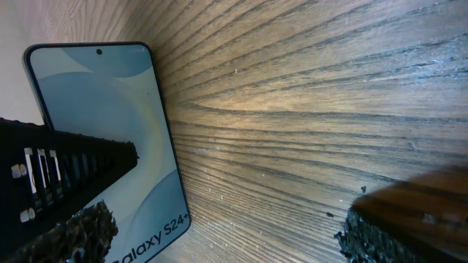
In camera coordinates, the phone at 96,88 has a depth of 145 millimeters.
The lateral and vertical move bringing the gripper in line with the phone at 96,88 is 83 millimeters to the left and 35 millimeters up.
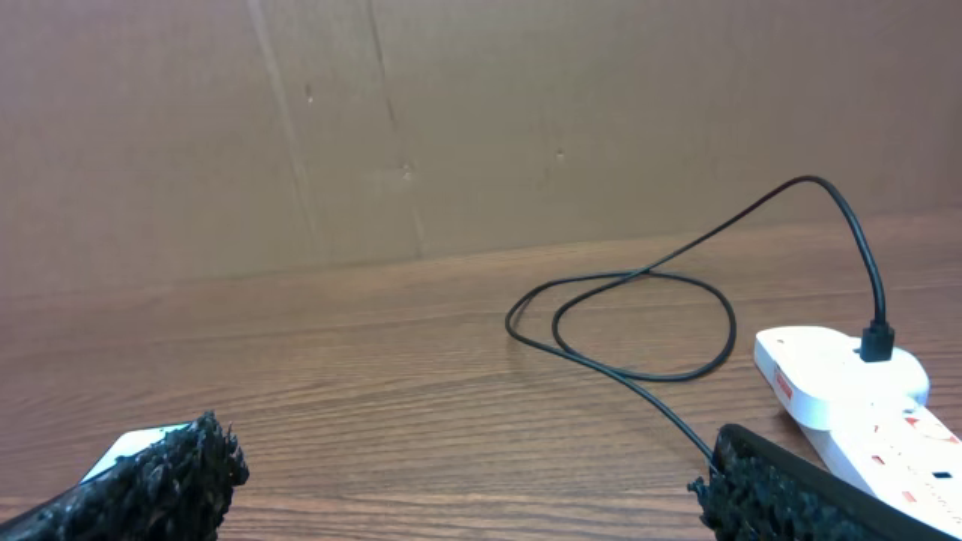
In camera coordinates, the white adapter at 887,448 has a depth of 254 millimeters.
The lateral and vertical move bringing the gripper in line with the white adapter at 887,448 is 216 millimeters to the right and 121 millimeters down.
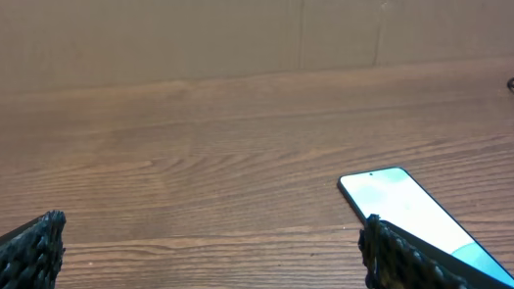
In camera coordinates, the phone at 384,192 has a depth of 321 millimeters.
